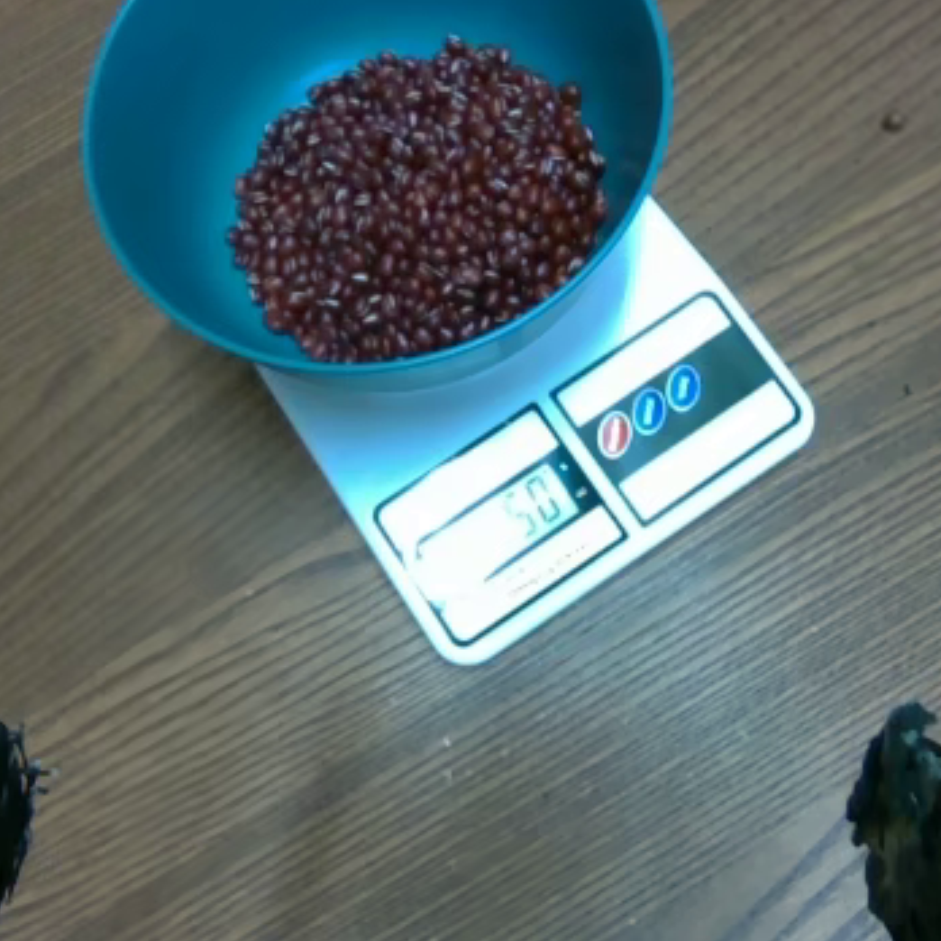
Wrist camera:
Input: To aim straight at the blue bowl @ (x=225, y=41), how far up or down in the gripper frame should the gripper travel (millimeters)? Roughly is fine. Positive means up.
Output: +70
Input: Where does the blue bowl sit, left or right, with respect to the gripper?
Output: left
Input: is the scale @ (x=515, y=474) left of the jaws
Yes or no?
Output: No.
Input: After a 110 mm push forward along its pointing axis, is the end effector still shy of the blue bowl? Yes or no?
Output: Yes.
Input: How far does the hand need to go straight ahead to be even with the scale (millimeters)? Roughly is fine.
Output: 196
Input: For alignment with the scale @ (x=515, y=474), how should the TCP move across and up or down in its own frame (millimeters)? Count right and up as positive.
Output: [+21, -63]
